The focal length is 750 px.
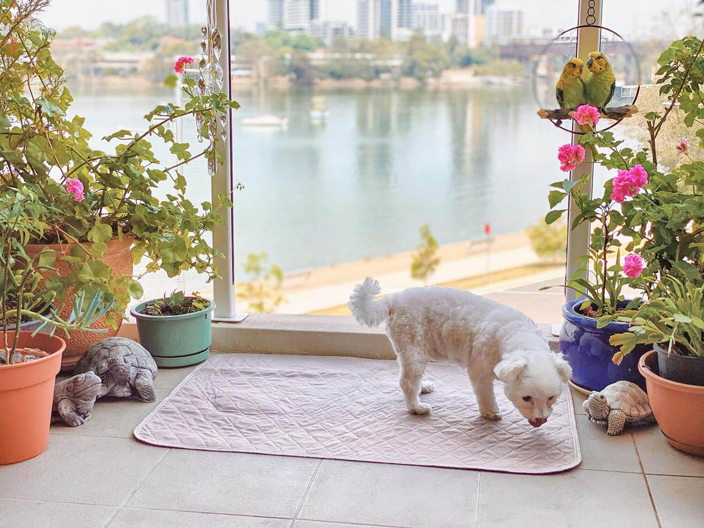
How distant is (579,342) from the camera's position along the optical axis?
2.55m

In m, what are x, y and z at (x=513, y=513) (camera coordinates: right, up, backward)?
(0.40, -0.62, -1.87)

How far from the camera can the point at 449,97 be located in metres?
16.4

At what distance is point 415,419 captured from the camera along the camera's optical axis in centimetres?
244

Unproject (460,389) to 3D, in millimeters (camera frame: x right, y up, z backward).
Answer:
(388, -451, -2693)

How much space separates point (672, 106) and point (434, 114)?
1403 cm

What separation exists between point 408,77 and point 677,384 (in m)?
14.6

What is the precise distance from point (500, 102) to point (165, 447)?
15.1m

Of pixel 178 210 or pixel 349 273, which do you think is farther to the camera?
pixel 349 273

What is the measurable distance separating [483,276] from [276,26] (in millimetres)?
6705

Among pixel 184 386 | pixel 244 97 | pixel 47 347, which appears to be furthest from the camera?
pixel 244 97

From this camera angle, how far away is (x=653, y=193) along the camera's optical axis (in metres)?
2.40

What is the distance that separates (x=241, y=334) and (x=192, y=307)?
0.85ft

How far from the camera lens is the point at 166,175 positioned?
113 inches

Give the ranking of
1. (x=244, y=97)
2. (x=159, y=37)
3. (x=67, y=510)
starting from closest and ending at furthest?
(x=67, y=510) < (x=159, y=37) < (x=244, y=97)

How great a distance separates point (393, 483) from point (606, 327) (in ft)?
3.01

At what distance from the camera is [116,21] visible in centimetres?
1236

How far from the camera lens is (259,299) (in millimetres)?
11805

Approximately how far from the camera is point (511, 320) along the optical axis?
7.56ft

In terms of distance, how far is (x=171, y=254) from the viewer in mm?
2604

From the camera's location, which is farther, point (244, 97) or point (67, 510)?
point (244, 97)

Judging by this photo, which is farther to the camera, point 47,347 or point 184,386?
point 184,386

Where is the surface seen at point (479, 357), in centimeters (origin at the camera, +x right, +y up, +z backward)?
(39, -29, -231)
